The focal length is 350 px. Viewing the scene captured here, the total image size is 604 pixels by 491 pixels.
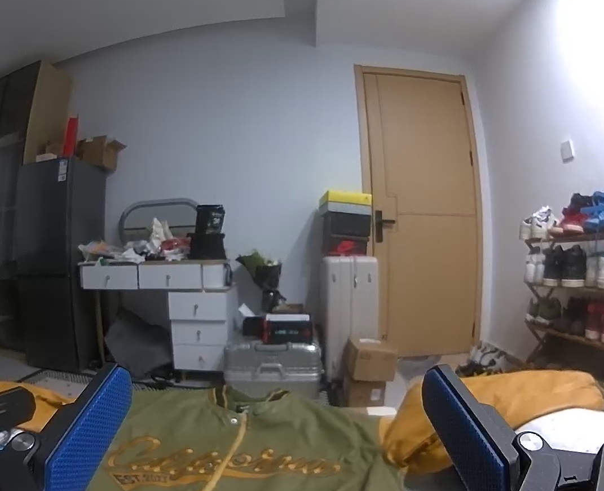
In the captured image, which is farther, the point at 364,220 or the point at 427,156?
the point at 427,156

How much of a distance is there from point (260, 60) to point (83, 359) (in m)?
2.40

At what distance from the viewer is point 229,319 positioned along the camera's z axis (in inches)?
72.86

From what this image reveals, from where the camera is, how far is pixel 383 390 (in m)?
1.43

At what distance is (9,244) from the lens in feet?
6.17

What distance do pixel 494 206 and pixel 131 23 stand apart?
9.553 ft

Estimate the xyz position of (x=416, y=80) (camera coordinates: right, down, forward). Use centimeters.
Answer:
(85.8, -122.1, 228.7)

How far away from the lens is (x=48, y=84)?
2035mm

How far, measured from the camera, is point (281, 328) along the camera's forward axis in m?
1.56

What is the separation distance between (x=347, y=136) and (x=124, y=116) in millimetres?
1662

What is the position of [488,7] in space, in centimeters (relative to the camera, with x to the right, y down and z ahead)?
(117.4, -148.0, 155.6)

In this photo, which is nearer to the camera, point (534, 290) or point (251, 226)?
point (534, 290)

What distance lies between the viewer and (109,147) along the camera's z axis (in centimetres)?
218.3

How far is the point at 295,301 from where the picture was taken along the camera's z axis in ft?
7.29

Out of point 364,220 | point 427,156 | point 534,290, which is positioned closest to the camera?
point 534,290

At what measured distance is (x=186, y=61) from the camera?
2.31 metres

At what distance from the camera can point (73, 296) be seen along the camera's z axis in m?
1.80

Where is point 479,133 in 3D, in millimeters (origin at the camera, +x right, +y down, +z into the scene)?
(1317, -830, 2256)

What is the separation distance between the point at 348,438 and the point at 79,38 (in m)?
3.01

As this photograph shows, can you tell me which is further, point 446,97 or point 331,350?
point 446,97

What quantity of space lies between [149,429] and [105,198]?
7.343ft

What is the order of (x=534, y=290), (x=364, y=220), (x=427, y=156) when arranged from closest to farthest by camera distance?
(x=534, y=290) → (x=364, y=220) → (x=427, y=156)

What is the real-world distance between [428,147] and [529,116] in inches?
30.85
